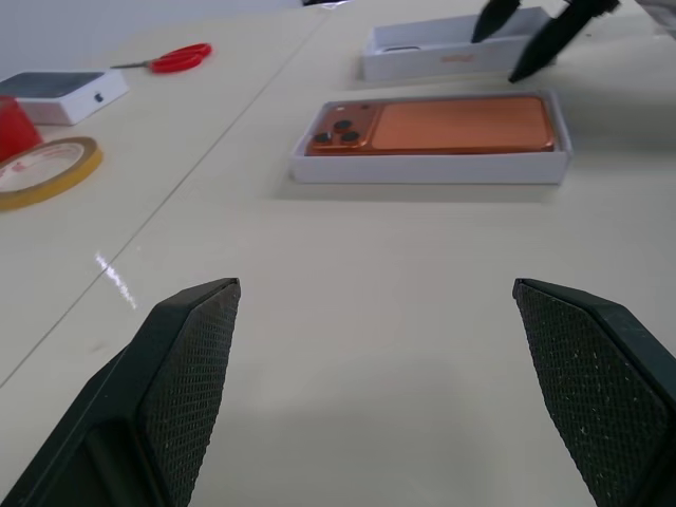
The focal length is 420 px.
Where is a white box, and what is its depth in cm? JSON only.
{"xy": [541, 168], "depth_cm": 23.9}
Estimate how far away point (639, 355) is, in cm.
6.4
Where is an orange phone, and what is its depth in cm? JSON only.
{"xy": [424, 116], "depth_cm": 29.1}
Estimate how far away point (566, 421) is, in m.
0.080
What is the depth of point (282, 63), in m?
0.490
